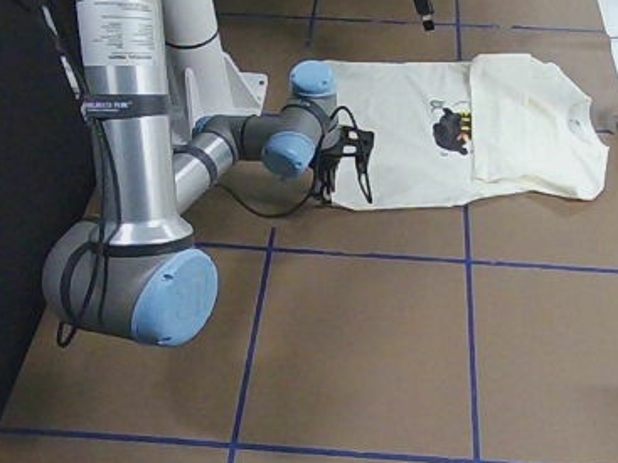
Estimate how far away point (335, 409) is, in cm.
105.7
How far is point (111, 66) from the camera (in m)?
0.634
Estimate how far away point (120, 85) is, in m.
0.639
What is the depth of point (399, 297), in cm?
118.8
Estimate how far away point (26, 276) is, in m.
1.185
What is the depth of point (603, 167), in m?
1.376
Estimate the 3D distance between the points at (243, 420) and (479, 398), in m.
0.403
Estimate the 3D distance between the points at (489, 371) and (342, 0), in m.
1.184
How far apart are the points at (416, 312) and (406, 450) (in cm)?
26.6
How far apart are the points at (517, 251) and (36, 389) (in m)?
0.932
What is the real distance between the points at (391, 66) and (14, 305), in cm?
102.6
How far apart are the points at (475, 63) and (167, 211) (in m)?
1.103
